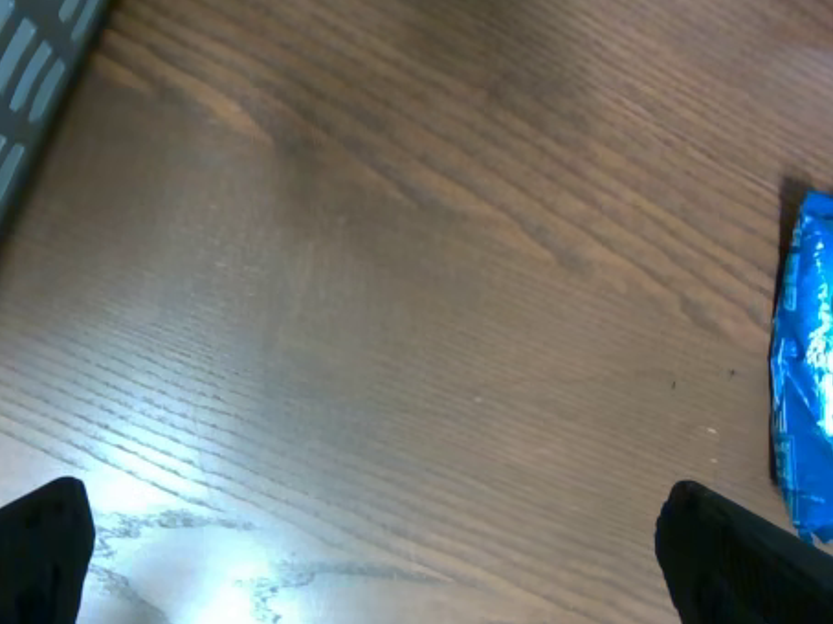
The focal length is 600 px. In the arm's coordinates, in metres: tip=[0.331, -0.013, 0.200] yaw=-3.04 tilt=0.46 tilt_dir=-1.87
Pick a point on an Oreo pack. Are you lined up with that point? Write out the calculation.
Oreo pack: at (826, 340)
Where the gripper would land: (289, 356)
Offset right in the picture ~ 0.298 m
Offset up in the picture ~ 0.009 m
Picture right, in the arm's axes = (cos(yaw), sin(yaw)) = (cos(-3.04), sin(-3.04)) = (-0.995, -0.101)
Picture up, in the arm's axes = (-sin(yaw), cos(yaw)) = (0.101, -0.995)
Move = offset right * picture right + offset up * picture up = 0.298 * (-0.995, -0.101) + 0.009 * (0.101, -0.995) = (-0.296, -0.039) m
New position = tip + move = (0.331, -0.013) + (-0.296, -0.039) = (0.035, -0.052) m
Distance to move = sqrt((-0.296)**2 + (-0.039)**2) = 0.299 m
Lined up (within 0.02 m)? 0.299 >= 0.02, so no
